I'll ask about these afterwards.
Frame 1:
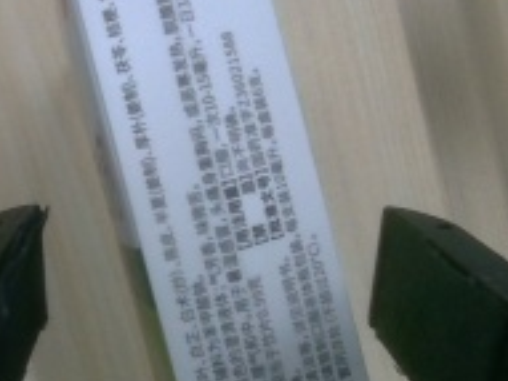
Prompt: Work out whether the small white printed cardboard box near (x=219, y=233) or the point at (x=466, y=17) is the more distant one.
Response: The point at (x=466, y=17)

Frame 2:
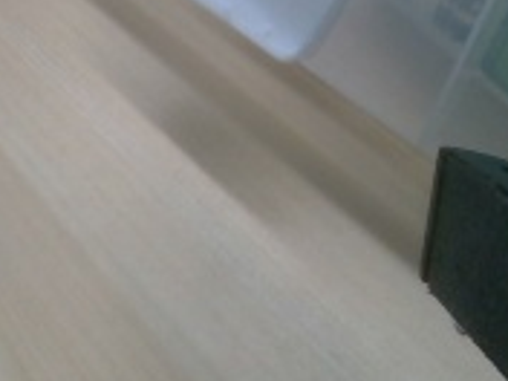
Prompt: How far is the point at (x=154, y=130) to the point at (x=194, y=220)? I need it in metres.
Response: 0.038 m

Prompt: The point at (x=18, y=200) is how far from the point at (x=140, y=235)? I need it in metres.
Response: 0.044 m

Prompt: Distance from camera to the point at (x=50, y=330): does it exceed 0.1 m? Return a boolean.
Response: True

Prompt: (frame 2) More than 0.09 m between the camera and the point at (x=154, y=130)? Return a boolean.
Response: True

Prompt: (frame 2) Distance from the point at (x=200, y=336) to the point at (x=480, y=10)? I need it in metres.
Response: 0.116 m

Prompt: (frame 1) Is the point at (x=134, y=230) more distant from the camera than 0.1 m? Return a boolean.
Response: False

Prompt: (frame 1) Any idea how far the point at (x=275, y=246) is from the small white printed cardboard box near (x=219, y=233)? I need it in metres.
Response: 0.008 m

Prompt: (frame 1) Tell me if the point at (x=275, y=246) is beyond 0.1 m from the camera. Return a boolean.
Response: False

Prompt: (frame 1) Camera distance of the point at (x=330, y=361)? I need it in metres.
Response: 0.084 m

